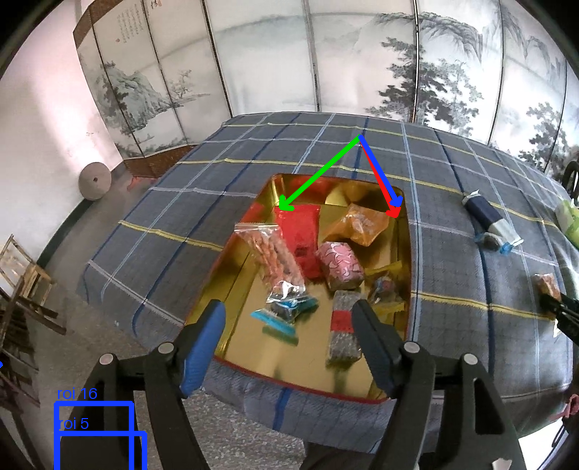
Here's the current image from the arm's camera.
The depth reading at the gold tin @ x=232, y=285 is 24 centimetres.
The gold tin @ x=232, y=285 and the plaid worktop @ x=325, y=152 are 32 centimetres apart.
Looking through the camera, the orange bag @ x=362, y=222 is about 24 centimetres away.
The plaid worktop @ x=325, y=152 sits 42 centimetres from the camera.
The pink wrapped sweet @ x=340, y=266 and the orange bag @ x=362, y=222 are 7 centimetres apart.
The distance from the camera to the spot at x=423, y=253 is 24 centimetres.
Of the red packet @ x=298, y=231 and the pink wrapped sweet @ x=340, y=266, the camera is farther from the red packet.
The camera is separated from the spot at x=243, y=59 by 83 centimetres.
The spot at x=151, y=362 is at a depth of 6 centimetres.
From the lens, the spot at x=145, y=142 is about 141 centimetres away.
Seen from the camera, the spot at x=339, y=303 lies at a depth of 18 centimetres.
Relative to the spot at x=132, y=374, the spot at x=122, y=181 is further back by 198 centimetres.
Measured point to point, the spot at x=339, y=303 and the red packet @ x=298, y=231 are 11 centimetres apart.
